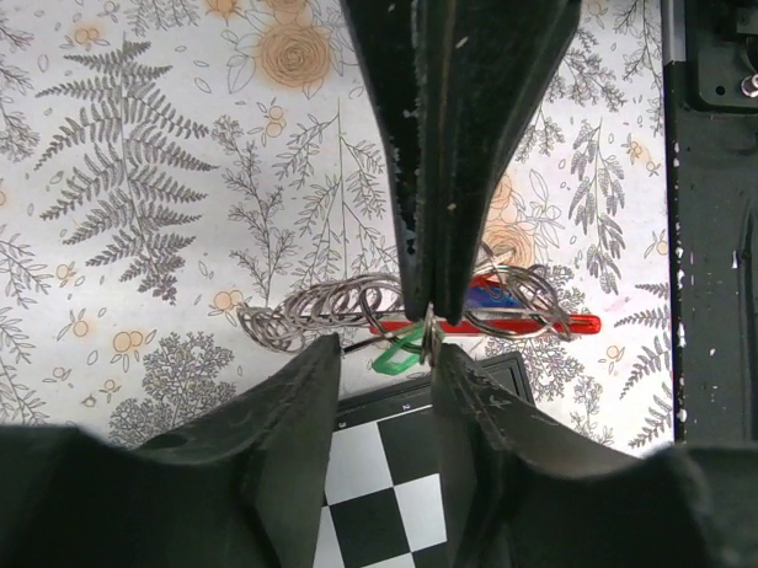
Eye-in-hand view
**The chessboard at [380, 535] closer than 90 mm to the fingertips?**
no

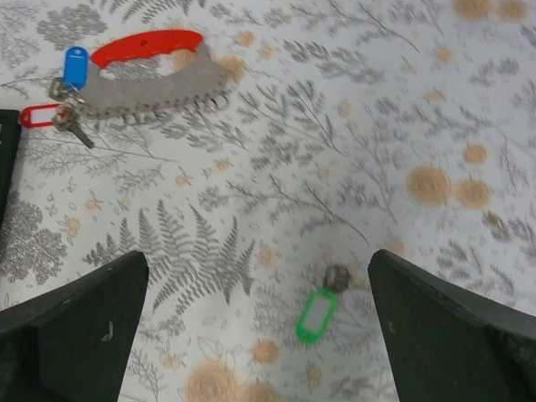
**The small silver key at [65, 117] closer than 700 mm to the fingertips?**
yes

